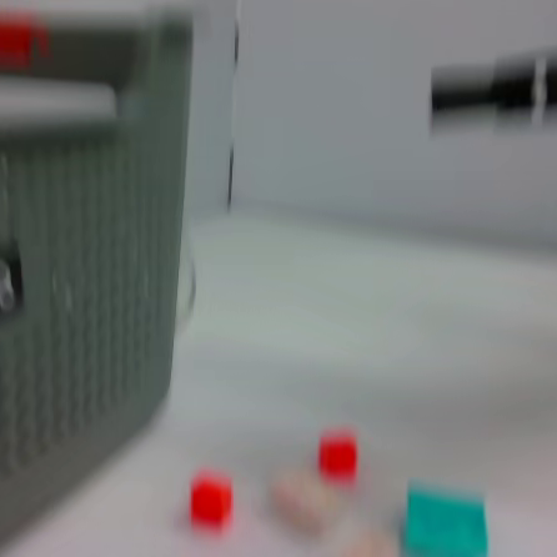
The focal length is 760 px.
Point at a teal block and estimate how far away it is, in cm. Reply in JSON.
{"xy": [446, 522], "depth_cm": 31.0}
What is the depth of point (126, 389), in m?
0.35
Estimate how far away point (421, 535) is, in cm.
30.2
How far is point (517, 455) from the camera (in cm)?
39.0
